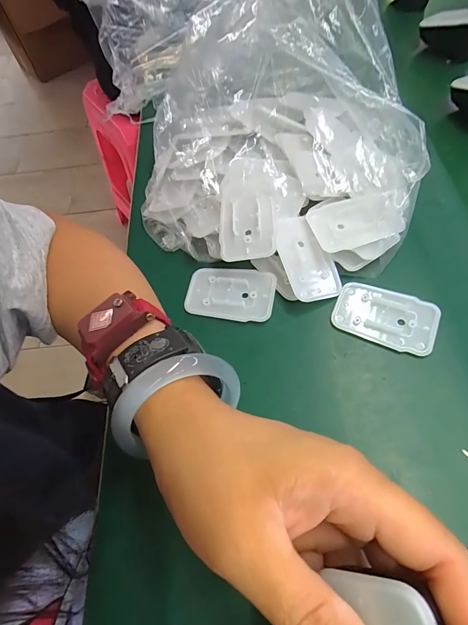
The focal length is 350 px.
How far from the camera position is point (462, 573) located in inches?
3.91

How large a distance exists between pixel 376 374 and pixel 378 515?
13.5 cm

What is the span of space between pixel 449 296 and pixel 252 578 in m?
0.231

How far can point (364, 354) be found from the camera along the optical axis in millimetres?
239

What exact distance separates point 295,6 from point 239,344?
350mm

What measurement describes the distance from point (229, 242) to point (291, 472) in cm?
18.9

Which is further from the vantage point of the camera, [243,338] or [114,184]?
[114,184]

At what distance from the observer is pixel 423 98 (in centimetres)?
43.7

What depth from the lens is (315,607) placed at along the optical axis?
10.0cm

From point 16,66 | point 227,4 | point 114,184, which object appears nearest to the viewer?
point 227,4

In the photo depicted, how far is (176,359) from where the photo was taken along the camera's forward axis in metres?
0.161

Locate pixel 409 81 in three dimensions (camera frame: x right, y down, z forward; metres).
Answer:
(0.226, -0.296, 0.458)

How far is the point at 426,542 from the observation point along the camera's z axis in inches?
4.09

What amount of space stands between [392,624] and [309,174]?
0.283 meters

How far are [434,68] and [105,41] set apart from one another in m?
0.421

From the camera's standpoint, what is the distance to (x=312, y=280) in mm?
261

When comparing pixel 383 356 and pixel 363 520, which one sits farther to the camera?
pixel 383 356

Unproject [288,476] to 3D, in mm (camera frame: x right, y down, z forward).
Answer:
(19, 56, 115)

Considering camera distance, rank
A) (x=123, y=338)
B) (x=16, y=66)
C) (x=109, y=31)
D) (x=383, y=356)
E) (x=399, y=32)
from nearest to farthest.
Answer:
1. (x=123, y=338)
2. (x=383, y=356)
3. (x=109, y=31)
4. (x=399, y=32)
5. (x=16, y=66)

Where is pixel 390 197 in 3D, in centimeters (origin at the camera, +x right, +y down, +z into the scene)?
(11.4, -8.4, 25.6)

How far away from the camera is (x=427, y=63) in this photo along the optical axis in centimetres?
44.9

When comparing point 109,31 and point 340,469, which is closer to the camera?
point 340,469

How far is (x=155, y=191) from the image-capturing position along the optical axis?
319 mm
